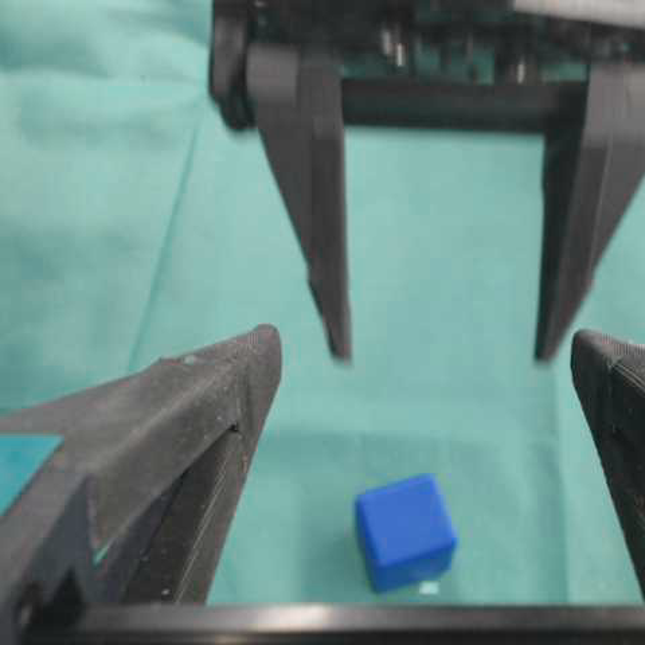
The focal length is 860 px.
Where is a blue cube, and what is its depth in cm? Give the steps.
Pixel: (405, 531)
Edge pixels: (391, 486), (420, 581)
Size in the image = √((420 − 391)² + (581 − 486)²) = 99 px
Physical size ≈ 5.0 cm
Depth = focal length × physical size ÷ size in the image = 860 × 5.0 ÷ 99 = 43.4 cm
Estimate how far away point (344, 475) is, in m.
0.46
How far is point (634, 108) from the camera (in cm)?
20.3
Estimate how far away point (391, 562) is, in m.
0.39
